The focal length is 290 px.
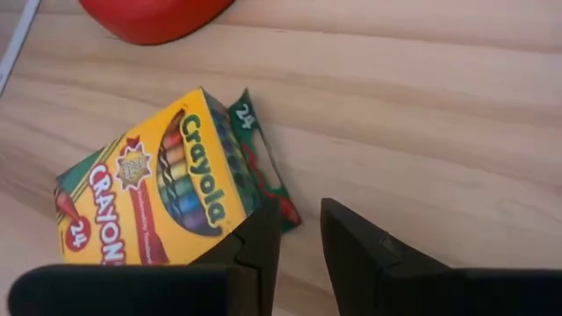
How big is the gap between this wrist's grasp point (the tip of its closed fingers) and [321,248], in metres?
0.024

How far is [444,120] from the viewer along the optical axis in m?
0.115

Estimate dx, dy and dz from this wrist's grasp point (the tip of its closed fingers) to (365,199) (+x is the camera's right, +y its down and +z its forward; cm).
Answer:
(2.6, -0.2, 1.0)

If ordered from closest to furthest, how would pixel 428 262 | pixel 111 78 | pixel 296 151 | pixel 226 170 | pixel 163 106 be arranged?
pixel 428 262
pixel 226 170
pixel 296 151
pixel 163 106
pixel 111 78

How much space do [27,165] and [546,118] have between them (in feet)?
0.976

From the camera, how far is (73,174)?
5.61 inches

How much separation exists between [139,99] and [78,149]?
0.056m

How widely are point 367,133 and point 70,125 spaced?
19.8 cm

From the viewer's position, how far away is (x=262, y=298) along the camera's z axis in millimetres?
65

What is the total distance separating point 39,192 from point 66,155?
3.3 centimetres

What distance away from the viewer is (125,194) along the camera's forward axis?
0.128m

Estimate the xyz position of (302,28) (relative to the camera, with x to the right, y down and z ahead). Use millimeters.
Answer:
(12, -68, 147)

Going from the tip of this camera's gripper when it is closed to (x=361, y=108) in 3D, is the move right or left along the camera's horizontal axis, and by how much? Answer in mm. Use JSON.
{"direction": "right", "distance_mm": 27}

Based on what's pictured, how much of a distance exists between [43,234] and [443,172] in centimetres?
23.3

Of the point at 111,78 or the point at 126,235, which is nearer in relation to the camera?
the point at 126,235

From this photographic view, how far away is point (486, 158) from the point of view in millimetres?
107

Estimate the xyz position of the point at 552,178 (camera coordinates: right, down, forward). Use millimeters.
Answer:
(96, 6, 99)

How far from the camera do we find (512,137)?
0.105 meters

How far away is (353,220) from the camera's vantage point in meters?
0.084

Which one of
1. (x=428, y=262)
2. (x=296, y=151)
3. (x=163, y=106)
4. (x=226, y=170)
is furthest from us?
(x=163, y=106)

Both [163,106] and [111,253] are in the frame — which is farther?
[163,106]

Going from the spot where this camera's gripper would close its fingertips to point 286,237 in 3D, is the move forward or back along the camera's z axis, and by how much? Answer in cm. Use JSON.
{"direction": "forward", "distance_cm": 1.8}

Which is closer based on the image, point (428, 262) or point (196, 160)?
point (428, 262)

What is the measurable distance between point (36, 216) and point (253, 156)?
0.164 m

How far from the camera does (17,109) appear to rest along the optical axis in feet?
0.730

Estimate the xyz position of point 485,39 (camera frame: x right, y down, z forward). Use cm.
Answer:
(8.5, -4.9, 11.5)

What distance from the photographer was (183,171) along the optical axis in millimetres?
120
